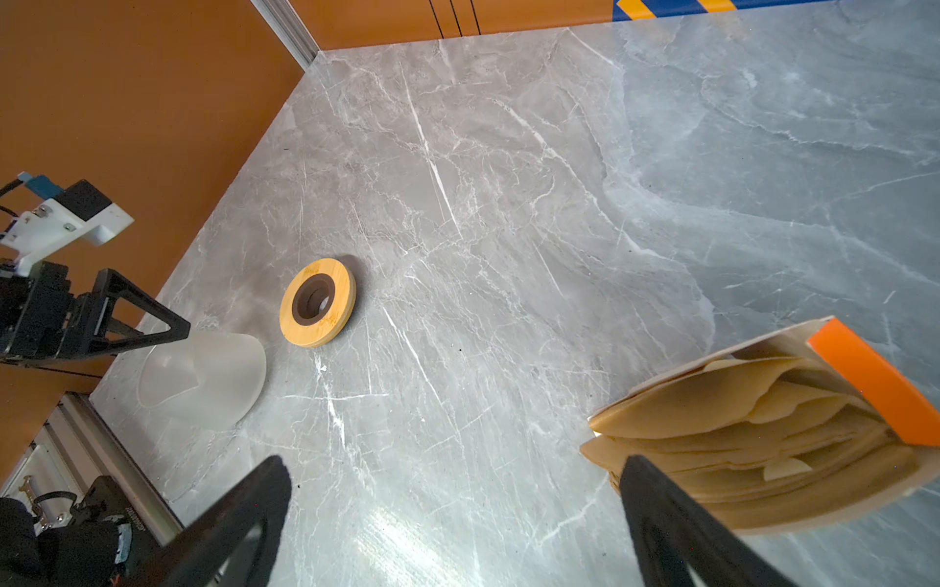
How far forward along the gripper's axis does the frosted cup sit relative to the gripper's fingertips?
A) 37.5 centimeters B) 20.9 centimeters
B)
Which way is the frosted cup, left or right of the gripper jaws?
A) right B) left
B)
